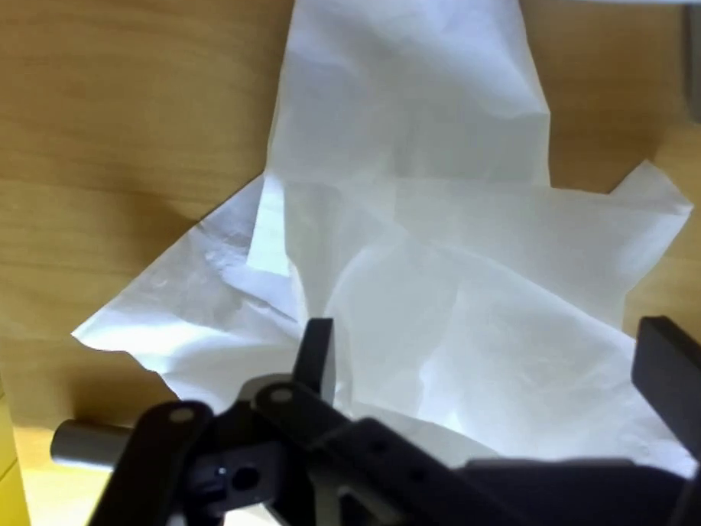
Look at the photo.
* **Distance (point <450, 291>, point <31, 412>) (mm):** 226
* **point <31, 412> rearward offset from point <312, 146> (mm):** 73
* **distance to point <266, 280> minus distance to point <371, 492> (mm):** 169
